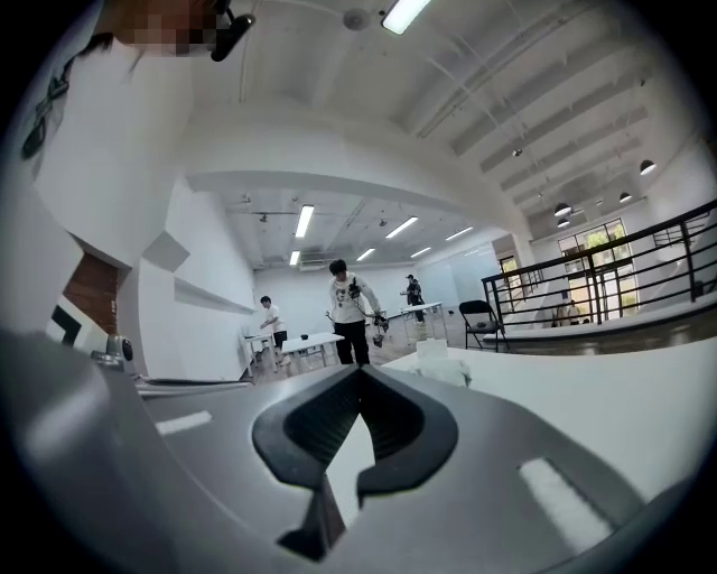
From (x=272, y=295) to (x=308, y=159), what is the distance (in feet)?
17.554

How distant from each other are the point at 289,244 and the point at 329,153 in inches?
155.93

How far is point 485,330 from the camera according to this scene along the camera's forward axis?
67.50 inches

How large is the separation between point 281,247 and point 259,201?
222.4cm

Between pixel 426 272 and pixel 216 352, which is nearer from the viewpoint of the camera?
pixel 216 352

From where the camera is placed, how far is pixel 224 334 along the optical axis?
2272mm

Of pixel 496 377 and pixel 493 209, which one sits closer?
pixel 496 377

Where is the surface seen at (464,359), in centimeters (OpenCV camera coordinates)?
(36.3, 27.8, 51.4)

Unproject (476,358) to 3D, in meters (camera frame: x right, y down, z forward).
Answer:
(0.400, 0.270, 0.492)

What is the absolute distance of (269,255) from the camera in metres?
5.053

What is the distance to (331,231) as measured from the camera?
4.773 metres

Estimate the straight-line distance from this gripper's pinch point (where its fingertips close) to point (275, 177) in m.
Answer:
1.511

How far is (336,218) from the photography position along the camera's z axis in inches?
162.72

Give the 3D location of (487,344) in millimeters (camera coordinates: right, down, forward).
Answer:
(1817, 920, 2018)

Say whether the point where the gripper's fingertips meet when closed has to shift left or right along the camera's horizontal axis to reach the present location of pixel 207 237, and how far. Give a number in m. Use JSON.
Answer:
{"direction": "left", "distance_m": 2.012}

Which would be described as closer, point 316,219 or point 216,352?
point 216,352

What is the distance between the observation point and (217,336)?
1977 mm

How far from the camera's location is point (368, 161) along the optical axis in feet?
5.046

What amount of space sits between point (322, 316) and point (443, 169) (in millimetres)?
5705

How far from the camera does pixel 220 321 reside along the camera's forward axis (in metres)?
2.197

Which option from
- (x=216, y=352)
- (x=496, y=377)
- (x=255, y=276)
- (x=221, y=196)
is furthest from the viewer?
(x=255, y=276)

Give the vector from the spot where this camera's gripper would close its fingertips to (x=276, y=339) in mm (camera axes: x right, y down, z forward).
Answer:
(-1977, 1289, 3431)

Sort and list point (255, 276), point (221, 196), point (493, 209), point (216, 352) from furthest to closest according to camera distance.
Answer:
point (255, 276)
point (493, 209)
point (221, 196)
point (216, 352)

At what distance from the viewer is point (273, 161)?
42.41 inches

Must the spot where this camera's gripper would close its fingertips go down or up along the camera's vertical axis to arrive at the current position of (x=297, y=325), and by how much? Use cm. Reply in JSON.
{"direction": "down", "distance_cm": 154.5}

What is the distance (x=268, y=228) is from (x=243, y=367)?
312.6 centimetres

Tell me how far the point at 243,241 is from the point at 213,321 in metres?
2.519
